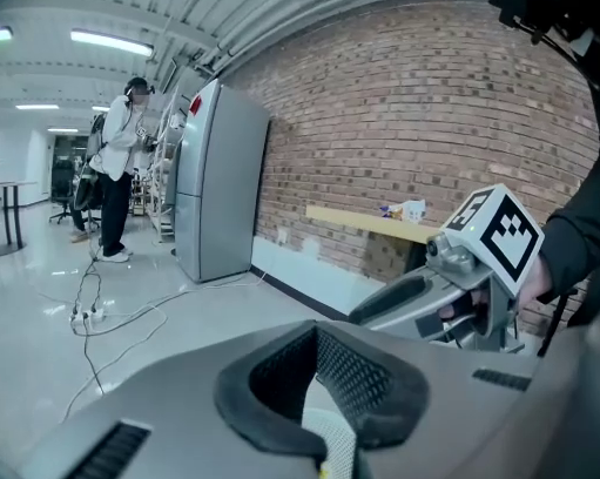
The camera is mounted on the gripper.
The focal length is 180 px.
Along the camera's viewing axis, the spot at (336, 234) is 115 cm out.
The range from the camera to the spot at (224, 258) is 146 cm.
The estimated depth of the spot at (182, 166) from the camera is 128 cm.
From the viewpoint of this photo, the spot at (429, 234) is 30 cm away.
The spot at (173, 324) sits 85 cm from the camera.
